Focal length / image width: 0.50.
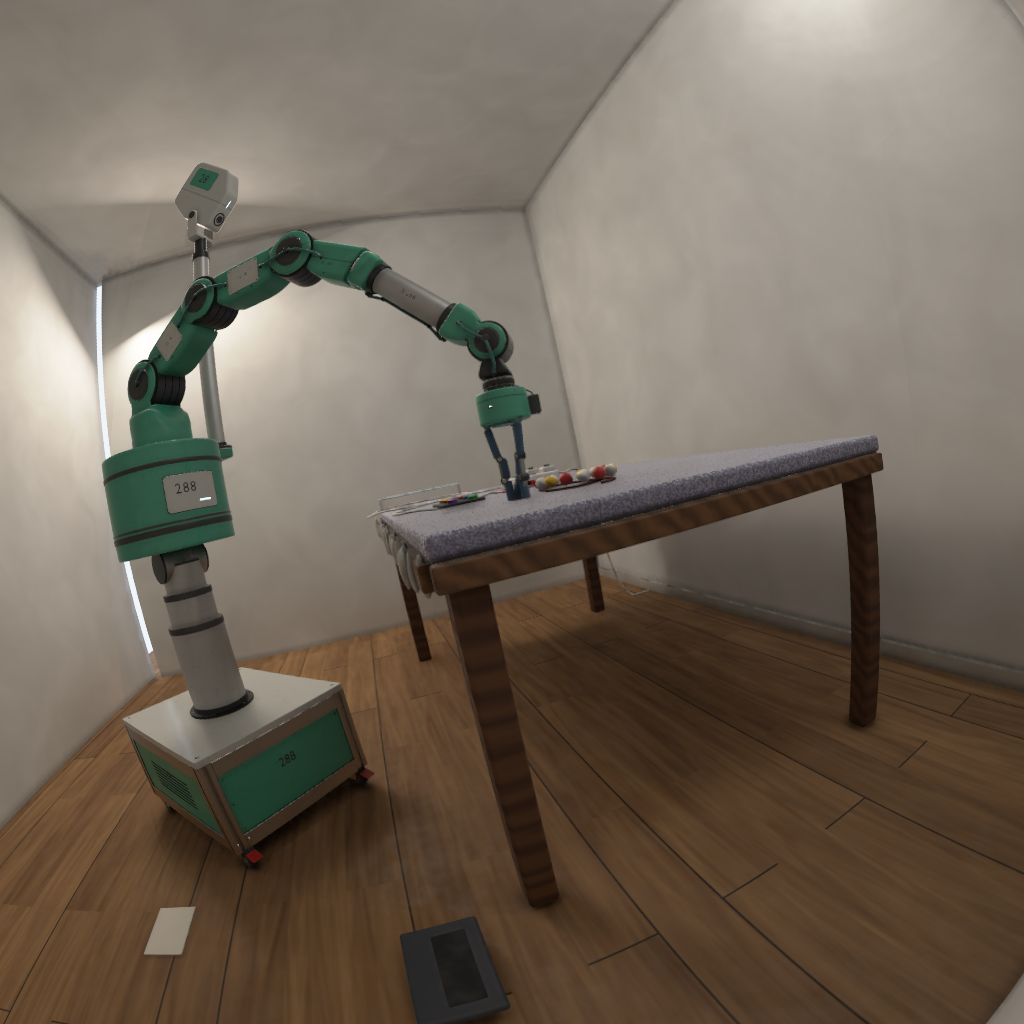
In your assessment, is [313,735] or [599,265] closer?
[313,735]

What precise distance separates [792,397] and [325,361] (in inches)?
97.47

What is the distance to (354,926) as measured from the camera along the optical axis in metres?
0.732

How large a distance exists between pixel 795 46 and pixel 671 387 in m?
1.538

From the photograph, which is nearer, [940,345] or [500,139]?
[940,345]

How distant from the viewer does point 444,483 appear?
119.93 inches

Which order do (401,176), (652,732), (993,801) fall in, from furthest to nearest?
(401,176) > (652,732) > (993,801)

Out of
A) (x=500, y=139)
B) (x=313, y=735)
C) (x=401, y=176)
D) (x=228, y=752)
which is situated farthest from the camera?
(x=401, y=176)

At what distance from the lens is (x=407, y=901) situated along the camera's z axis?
0.803 meters

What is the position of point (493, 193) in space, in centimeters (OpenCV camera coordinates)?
(-11.9, -204.9, 286.8)

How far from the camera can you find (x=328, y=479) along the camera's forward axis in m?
2.847

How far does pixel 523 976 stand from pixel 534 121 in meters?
3.189

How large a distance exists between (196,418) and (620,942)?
122.25 inches

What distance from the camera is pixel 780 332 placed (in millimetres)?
1506

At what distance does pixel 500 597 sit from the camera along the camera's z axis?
3.161 meters

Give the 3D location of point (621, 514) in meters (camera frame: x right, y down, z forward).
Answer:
(0.161, 0.004, 0.746)

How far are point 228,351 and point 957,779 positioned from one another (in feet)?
11.843

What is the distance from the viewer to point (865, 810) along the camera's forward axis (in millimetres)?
736

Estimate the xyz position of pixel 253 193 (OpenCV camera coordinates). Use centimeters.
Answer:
(-141.0, -173.8, 218.0)

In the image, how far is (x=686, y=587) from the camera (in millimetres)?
2413

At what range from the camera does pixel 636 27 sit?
144.6cm

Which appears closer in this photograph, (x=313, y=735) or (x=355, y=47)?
(x=313, y=735)

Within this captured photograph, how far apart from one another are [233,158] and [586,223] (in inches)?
74.29
